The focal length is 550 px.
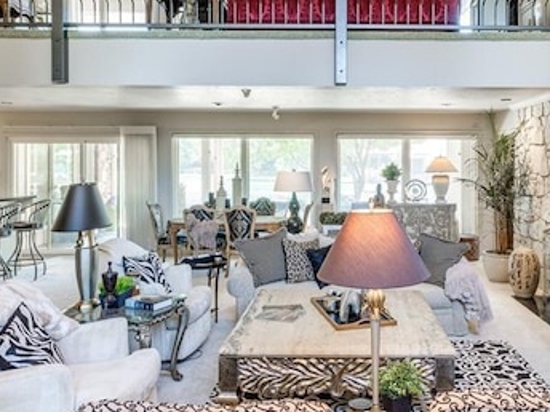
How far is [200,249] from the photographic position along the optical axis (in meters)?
6.73

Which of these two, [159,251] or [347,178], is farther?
[347,178]

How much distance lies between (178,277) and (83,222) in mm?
1214

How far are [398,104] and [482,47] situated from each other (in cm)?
285

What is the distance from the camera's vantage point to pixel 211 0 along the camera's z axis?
460cm

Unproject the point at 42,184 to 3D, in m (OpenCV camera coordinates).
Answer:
(-3.73, -0.38, 9.08)

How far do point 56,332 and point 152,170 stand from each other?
5746mm

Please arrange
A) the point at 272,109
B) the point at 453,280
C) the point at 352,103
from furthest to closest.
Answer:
the point at 272,109 > the point at 352,103 > the point at 453,280

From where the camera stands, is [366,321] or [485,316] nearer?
[366,321]

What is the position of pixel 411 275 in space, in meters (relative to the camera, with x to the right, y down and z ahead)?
(0.47, 0.23, 1.93)

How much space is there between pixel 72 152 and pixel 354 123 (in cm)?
452

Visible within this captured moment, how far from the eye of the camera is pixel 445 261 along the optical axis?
4.85 meters

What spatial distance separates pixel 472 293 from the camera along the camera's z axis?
4601 millimetres

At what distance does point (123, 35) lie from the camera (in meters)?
4.21

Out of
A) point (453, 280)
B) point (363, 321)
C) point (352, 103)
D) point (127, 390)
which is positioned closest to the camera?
point (127, 390)

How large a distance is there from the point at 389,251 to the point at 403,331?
70.6 inches

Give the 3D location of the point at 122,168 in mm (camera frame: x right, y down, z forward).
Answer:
(-2357, -610, 8682)

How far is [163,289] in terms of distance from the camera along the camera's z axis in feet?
14.3

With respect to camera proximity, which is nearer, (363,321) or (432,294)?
(363,321)

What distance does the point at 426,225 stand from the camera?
7706 mm

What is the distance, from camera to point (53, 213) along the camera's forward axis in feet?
30.2

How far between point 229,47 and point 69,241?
6086mm

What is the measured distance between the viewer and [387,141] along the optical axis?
8771 millimetres
